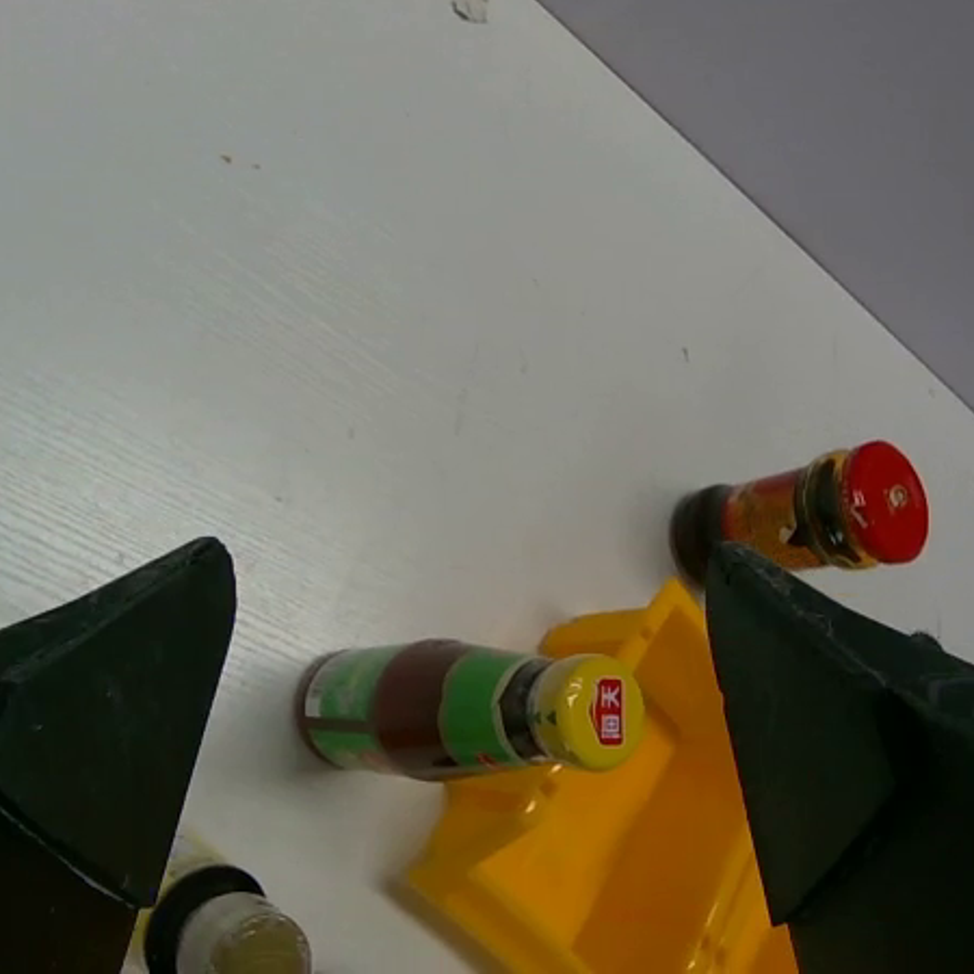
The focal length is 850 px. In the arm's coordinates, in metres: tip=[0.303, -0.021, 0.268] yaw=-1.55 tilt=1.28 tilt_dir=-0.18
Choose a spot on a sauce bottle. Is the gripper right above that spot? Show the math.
Sauce bottle: pixel (472, 706)
Spot straight below the gripper: (131, 668)
Gap right in the picture ≈ 0.076 m
Gap up in the picture ≈ -0.018 m
Picture right, in the arm's axes = (cos(yaw), sin(yaw)) = (cos(-1.55), sin(-1.55)) = (0.021, -1.000)
Picture up, in the arm's axes = (-sin(yaw), cos(yaw)) = (1.000, 0.021)
Move = gap right · picture right + gap up · picture up = 0.076 · (0.021, -1.000) + (-0.018) · (1.000, 0.021) = (-0.016, -0.076) m
Goal = tip + move = (0.303, -0.021) + (-0.016, -0.076) = (0.287, -0.097) m
Length of the move = √((-0.016)² + (-0.076)²) = 0.078 m
Lined up (within 0.02 m)? 0.078 ≥ 0.02, so no
